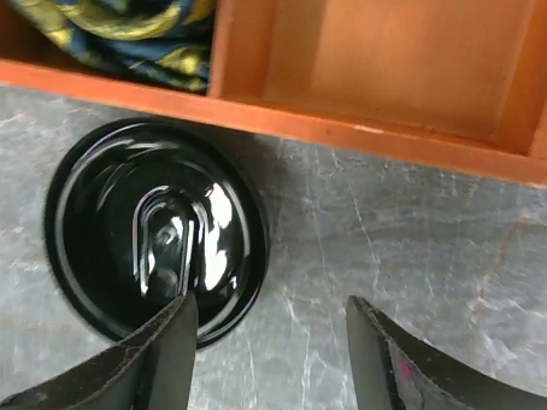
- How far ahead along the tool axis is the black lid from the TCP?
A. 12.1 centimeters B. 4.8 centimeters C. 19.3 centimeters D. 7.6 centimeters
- B
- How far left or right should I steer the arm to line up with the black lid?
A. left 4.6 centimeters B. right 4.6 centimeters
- A
